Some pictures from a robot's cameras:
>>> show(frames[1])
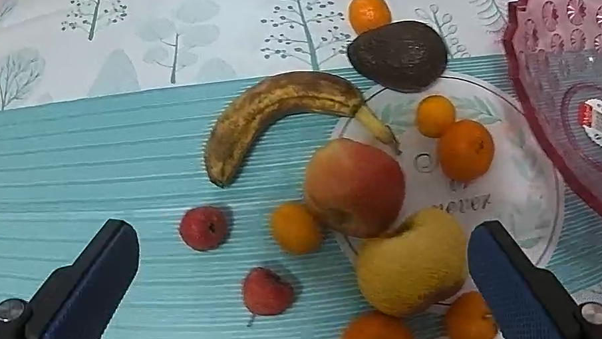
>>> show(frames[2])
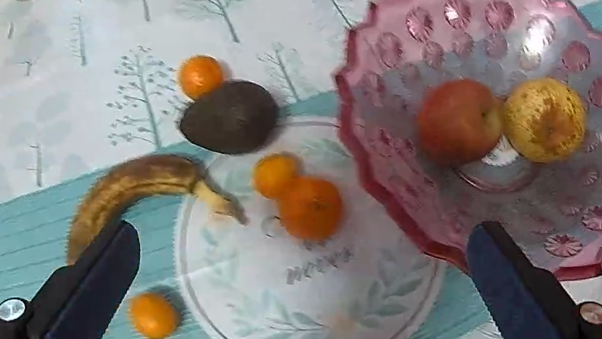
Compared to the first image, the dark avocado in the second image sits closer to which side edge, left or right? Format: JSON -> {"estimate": "left"}
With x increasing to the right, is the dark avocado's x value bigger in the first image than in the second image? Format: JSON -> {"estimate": "yes"}
